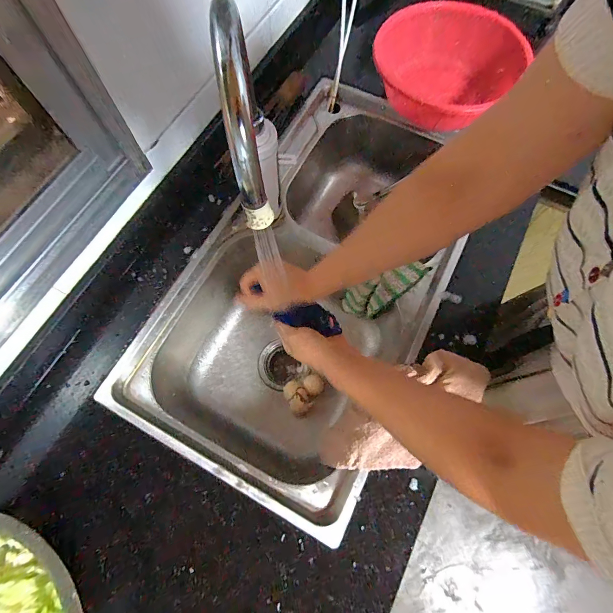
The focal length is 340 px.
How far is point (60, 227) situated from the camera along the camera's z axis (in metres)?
0.438

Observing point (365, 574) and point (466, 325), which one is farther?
point (466, 325)

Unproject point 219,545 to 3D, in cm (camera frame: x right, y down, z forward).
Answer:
(-11.2, 30.5, 43.2)

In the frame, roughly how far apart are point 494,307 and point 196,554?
525mm

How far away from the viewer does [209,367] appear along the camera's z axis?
0.683 meters

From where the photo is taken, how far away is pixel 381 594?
415 mm

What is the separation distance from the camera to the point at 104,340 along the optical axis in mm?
513

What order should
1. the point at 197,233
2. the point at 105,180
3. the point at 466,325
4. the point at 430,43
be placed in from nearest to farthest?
the point at 105,180, the point at 466,325, the point at 197,233, the point at 430,43

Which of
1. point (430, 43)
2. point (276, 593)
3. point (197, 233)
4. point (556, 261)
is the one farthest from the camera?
point (430, 43)

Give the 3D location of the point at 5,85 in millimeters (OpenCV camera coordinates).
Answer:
(-395, -290, 440)

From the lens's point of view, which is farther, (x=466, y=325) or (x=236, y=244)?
(x=236, y=244)

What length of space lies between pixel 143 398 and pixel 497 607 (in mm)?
1234

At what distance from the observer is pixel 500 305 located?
0.497m

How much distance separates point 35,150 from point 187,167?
22.6cm

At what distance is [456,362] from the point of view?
48.6 centimetres

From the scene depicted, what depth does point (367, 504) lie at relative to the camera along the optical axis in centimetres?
44.9

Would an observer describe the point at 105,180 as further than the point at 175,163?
No

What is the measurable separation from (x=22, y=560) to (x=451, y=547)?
112.5cm

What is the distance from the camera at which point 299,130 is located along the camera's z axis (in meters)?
0.668

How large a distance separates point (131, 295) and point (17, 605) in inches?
14.85

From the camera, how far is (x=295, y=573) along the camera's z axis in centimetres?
42.1

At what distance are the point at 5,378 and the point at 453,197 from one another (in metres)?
0.597

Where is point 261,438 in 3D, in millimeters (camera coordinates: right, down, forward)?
(-84, 243, 624)
